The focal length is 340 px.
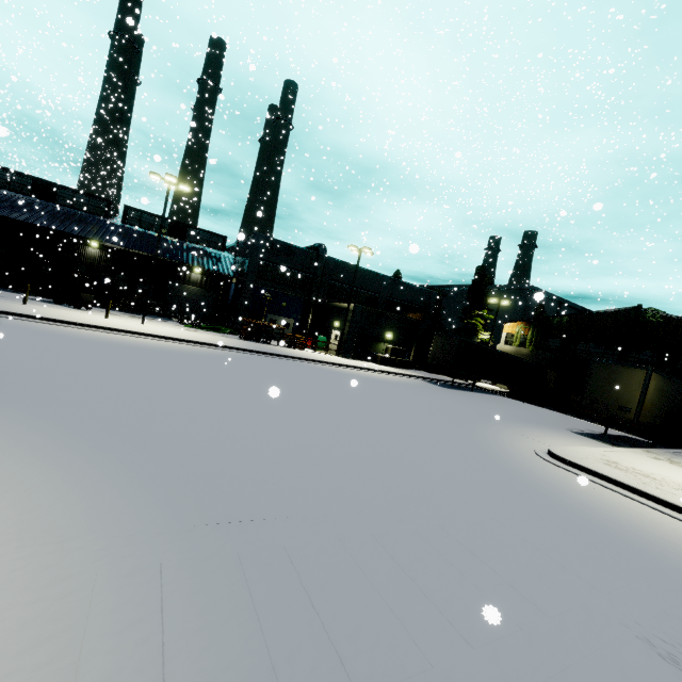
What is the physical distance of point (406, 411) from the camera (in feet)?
47.8

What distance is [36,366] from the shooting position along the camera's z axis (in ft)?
31.9

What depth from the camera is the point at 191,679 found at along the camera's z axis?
2.63 meters

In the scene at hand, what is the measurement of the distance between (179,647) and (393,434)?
27.6 ft

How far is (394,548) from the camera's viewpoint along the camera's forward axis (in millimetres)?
4855

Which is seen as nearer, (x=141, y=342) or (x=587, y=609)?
(x=587, y=609)

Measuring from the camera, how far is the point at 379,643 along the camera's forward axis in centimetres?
329

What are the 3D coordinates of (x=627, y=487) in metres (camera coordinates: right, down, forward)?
(8.24, 4.22, 9.82)

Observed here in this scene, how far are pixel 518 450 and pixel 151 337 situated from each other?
19040 mm

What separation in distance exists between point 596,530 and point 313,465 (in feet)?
19.3

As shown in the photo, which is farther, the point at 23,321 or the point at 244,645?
the point at 23,321

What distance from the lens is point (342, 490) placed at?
6.23 metres

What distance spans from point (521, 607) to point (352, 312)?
2702 centimetres

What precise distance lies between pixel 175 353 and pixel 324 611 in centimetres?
1534

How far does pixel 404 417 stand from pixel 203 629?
11.1 m

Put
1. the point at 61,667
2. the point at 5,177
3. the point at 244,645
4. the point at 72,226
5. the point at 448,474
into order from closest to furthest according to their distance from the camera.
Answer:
the point at 61,667
the point at 244,645
the point at 448,474
the point at 72,226
the point at 5,177

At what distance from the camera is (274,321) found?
35812 millimetres

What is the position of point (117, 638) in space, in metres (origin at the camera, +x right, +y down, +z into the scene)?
(-1.84, 2.46, 2.81)

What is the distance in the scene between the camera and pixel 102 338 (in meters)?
16.3

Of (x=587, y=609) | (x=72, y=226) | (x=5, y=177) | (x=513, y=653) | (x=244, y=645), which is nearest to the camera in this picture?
(x=244, y=645)

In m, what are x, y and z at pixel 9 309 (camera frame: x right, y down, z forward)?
(-16.61, -1.57, 17.06)

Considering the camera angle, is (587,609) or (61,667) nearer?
(61,667)

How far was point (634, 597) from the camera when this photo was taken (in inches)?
195
